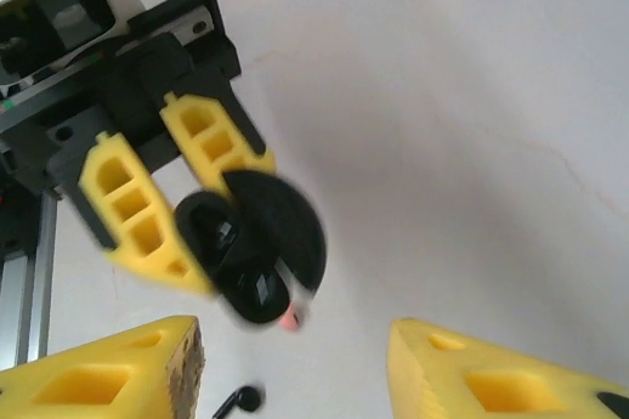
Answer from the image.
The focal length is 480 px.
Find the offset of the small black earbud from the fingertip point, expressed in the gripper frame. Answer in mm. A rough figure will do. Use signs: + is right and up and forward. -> -27, -189, +131
